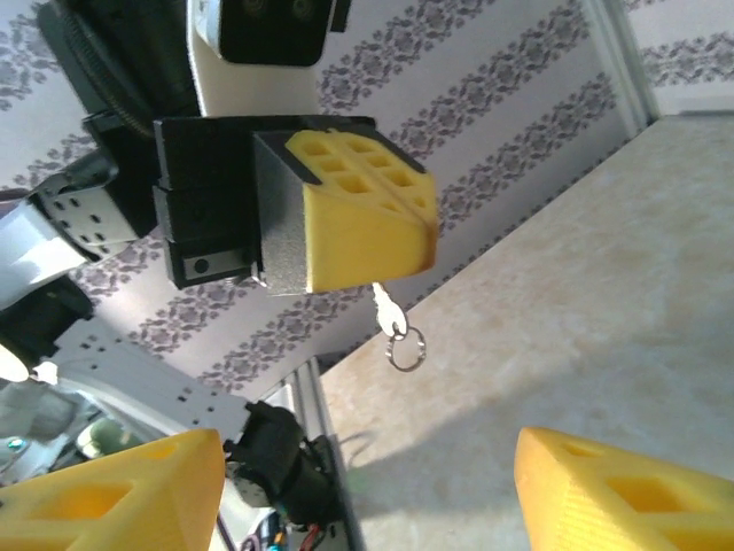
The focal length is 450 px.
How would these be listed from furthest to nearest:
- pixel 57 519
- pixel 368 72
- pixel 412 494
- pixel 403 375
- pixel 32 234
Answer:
pixel 368 72
pixel 403 375
pixel 412 494
pixel 32 234
pixel 57 519

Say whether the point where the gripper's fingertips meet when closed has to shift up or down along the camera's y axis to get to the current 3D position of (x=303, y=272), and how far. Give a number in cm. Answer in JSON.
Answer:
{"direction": "up", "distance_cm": 3.8}

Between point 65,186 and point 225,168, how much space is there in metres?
0.153

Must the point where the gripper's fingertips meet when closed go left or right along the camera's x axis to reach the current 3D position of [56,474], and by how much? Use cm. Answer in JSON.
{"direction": "left", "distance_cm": 5.0}

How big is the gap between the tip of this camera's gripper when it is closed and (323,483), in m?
0.467

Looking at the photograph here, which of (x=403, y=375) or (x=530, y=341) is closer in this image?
(x=530, y=341)

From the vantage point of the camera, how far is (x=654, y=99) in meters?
0.770

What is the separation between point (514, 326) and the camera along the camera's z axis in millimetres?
571

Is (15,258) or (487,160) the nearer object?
(15,258)

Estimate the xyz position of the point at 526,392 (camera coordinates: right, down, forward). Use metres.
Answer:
(0.171, 0.119, 0.481)

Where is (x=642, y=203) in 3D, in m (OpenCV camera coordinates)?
(0.373, -0.104, 0.605)

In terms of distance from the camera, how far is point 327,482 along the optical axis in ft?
1.706

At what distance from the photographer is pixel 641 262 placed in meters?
0.525

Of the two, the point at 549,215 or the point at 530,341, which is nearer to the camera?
the point at 530,341

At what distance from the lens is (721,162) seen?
575 mm

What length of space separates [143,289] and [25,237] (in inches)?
16.80

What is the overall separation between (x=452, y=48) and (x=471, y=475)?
0.617m

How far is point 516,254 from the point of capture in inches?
27.22

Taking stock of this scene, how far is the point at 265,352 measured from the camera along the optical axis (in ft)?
2.625

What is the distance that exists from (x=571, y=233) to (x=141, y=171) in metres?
0.577

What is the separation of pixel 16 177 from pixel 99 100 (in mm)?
527

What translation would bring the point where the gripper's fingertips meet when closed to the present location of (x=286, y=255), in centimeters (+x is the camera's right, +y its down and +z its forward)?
(-2.8, -4.4, 5.7)

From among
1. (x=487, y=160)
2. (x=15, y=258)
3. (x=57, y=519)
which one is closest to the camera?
(x=57, y=519)

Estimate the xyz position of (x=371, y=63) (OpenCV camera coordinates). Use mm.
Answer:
(6, -331, 686)

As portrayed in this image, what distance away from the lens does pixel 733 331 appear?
39.8cm

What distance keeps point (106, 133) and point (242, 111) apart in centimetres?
11.1

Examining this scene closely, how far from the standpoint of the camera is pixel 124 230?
0.847 ft
